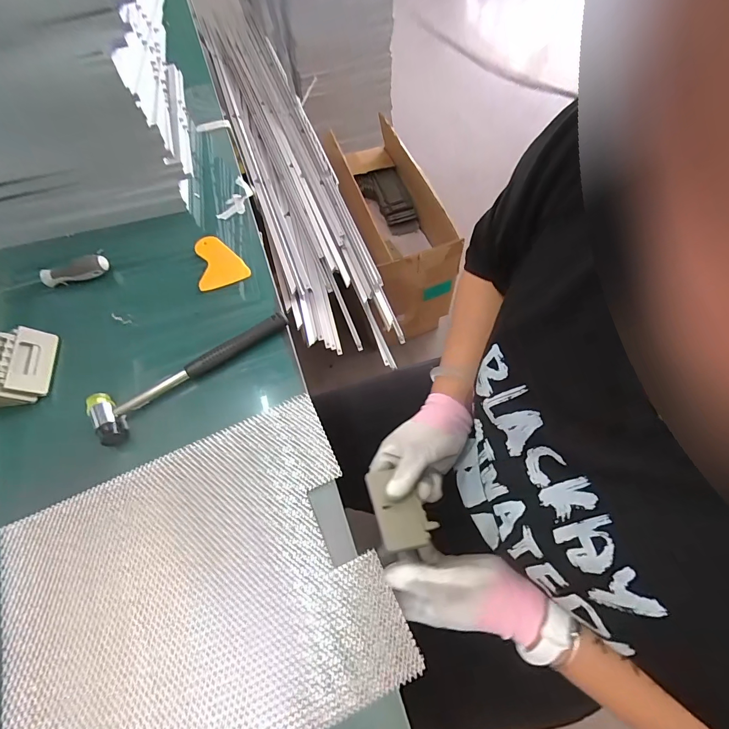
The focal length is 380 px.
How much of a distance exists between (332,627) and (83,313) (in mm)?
694

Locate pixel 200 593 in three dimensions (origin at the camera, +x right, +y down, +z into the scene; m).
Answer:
(-0.151, 0.211, 0.351)

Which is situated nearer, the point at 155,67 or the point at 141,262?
the point at 155,67

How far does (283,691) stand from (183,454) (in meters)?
0.233

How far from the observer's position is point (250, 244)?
0.804 meters

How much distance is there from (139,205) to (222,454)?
1.391 ft

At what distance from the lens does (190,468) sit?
402 mm

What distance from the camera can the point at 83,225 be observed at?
585 mm

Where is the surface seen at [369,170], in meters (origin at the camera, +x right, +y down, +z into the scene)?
(0.016, -0.593, 1.164)

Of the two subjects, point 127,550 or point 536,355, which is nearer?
point 536,355

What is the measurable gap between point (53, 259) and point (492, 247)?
670 millimetres

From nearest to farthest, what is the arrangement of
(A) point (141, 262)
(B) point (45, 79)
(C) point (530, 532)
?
(C) point (530, 532)
(B) point (45, 79)
(A) point (141, 262)

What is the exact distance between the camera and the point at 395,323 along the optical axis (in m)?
0.721

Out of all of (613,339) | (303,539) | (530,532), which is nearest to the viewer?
(613,339)

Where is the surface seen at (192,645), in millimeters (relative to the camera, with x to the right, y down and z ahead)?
(-150, 245, 333)

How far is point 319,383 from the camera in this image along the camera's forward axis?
1228 millimetres

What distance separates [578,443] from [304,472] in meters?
0.258

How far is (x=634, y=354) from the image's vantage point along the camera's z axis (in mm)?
243

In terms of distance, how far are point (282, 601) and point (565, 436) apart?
0.922 feet

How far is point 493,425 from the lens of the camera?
31.2cm

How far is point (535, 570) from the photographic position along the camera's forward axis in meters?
0.285

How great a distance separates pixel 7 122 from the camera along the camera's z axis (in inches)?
18.64

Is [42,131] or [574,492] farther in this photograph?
[42,131]
